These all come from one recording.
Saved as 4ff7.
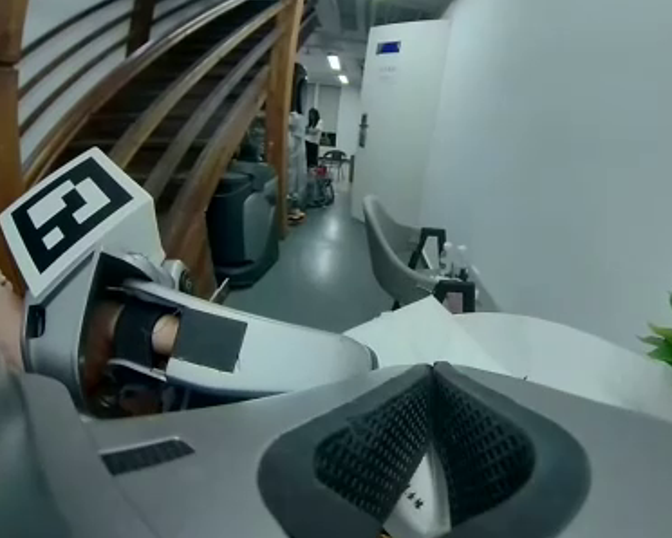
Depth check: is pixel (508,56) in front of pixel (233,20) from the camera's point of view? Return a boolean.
True
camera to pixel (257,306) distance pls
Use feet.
6.0 ft
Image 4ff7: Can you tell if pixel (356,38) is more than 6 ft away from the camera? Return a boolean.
True
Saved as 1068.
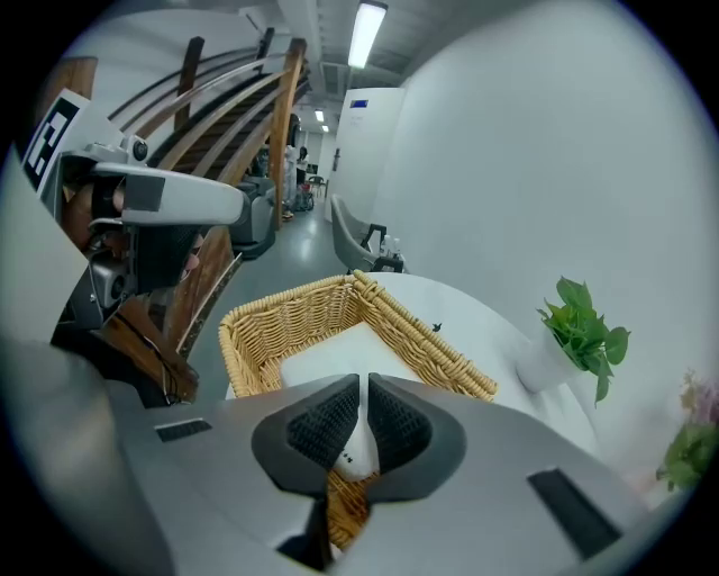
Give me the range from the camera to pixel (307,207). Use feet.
10.6 ft
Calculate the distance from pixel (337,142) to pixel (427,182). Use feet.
6.8 ft
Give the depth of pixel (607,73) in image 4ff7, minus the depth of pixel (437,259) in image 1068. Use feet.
-1.7 ft
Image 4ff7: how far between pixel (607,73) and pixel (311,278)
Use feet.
6.8 ft
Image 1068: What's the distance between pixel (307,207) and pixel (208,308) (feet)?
9.5 ft
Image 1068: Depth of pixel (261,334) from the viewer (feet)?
0.5 ft
